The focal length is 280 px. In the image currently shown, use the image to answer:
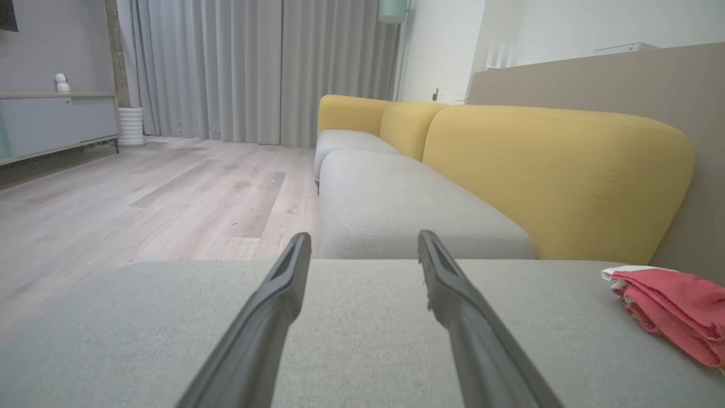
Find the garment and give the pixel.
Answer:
[674,309]

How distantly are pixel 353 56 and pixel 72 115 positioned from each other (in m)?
2.83

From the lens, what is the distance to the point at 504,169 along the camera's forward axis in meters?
0.97

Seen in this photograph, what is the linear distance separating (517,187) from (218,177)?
1.98m

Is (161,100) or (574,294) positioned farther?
(161,100)

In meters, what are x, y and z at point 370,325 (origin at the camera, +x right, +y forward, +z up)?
(0.010, 0.317, -0.126)

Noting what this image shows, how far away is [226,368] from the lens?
5.6 centimetres

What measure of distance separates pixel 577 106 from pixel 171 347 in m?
1.39

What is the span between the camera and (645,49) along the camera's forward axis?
0.85 metres

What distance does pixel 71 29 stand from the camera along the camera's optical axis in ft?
7.03

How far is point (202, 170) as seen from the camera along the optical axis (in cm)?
219.7

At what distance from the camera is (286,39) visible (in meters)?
3.25

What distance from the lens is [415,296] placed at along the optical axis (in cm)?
37.7

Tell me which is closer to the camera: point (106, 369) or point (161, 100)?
point (106, 369)

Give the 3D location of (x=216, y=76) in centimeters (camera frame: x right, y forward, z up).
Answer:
(-175.9, 327.6, 168.8)

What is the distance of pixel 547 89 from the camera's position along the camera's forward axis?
1187mm

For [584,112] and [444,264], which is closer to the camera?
[444,264]

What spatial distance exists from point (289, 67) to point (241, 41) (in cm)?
60.2
